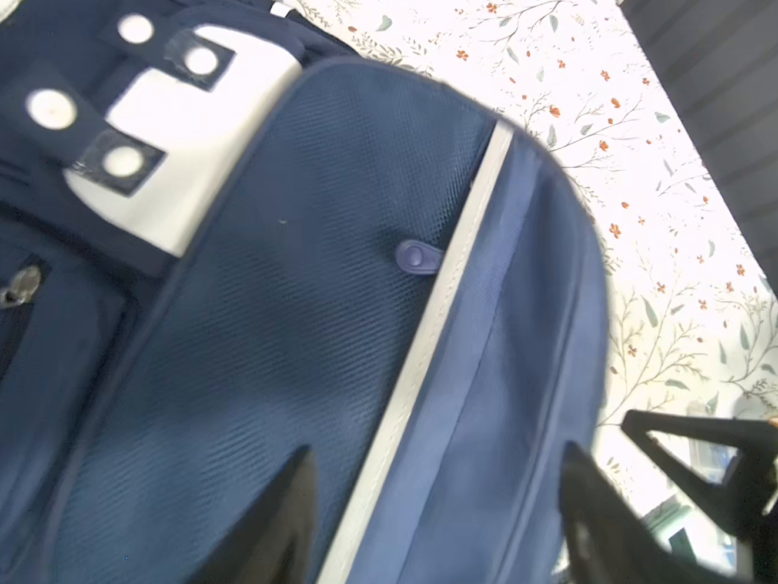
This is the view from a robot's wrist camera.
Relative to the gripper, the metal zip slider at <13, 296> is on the left.
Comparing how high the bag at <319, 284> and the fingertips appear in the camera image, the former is higher.
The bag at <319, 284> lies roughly 3.8 in from the fingertips.
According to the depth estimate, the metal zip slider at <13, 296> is 6.2 in from the camera.
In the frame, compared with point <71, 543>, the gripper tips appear higher.
